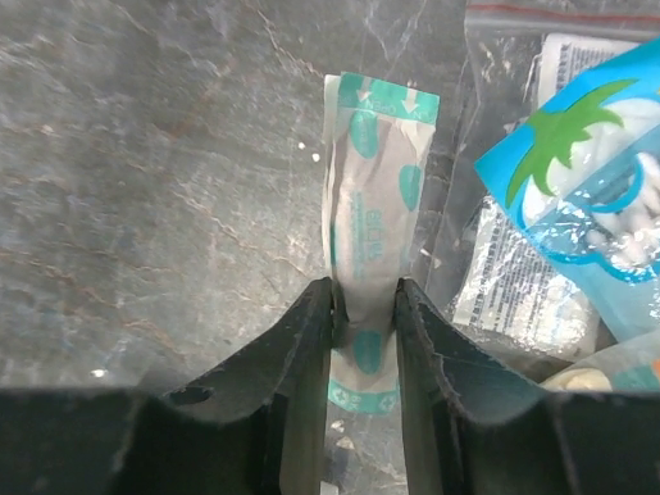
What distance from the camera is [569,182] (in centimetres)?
16.8

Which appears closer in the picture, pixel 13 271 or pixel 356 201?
pixel 356 201

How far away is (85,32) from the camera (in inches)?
9.33

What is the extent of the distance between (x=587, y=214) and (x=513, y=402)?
0.118 metres

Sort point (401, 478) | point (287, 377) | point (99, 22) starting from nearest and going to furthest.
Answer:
point (287, 377) → point (401, 478) → point (99, 22)

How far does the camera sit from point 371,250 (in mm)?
142

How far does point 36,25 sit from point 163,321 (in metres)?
0.139

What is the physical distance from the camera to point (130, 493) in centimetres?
3.3

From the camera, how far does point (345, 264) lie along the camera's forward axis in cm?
14.2

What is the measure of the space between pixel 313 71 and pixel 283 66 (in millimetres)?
12

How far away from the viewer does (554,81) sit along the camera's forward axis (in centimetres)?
17.7

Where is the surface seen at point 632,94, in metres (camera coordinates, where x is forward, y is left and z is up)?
(0.161, -0.093, 0.047)

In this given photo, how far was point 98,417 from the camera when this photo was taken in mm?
35

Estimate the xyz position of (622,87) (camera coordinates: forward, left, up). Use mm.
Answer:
(162, -90, 49)

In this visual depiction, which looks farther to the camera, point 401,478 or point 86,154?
point 86,154

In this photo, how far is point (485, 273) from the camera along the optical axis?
0.628ft

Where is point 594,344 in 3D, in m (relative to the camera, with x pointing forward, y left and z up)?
(0.183, -0.090, -0.033)

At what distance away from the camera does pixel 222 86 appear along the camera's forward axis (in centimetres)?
22.2

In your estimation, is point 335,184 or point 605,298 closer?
point 335,184

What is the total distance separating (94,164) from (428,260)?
5.76 inches

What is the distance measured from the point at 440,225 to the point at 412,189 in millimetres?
61

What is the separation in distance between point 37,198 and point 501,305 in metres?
0.200

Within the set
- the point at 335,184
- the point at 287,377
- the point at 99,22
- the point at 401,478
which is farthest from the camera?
the point at 99,22
